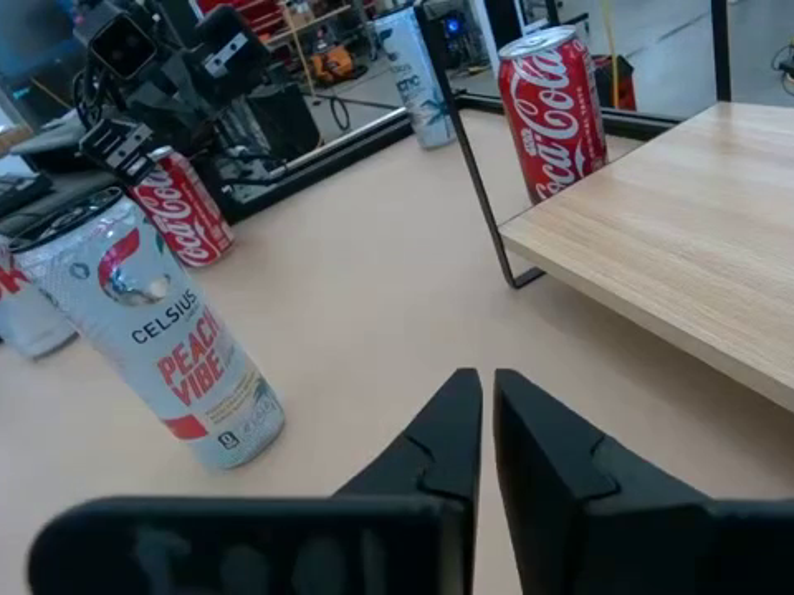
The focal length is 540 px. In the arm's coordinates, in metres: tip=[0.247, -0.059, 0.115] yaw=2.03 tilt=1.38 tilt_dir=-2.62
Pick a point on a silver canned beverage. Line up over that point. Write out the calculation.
Silver canned beverage: pixel (101, 263)
Going straight down, the gripper lands: below the image
Error right in the image ≈ -0.163 m
Error up in the image ≈ 0.126 m
Image right, in the arm's axes = (cos(yaw), sin(yaw)) = (cos(2.03), sin(2.03)) = (-0.443, 0.896)
Image up, in the arm's axes = (-sin(yaw), cos(yaw)) = (-0.896, -0.443)
Move = error right × image right + error up × image up = -0.163 × (-0.443, 0.896) + 0.126 × (-0.896, -0.443) = (-0.041, -0.202) m
Target = tip + move = (0.247, -0.059) + (-0.041, -0.202) = (0.206, -0.261) m
Length of the move = √((-0.041)² + (-0.202)²) = 0.206 m
Lined up before moving (within 0.02 m)? 0.206 ≥ 0.02, so no
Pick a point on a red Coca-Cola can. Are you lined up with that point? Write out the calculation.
Red Coca-Cola can: pixel (550, 96)
Going straight down, the gripper lands: below the image
Error right in the image ≈ 0.063 m
Error up in the image ≈ 0.307 m
Image right, in the arm's axes = (cos(yaw), sin(yaw)) = (cos(2.03), sin(2.03)) = (-0.443, 0.896)
Image up, in the arm's axes = (-sin(yaw), cos(yaw)) = (-0.896, -0.443)
Move = error right × image right + error up × image up = 0.063 × (-0.443, 0.896) + 0.307 × (-0.896, -0.443) = (-0.303, -0.080) m
Target = tip + move = (0.247, -0.059) + (-0.303, -0.080) = (-0.056, -0.139) m
Length of the move = √((-0.303)² + (-0.080)²) = 0.313 m
Lined up (within 0.02 m)? 0.313 ≥ 0.02, so no
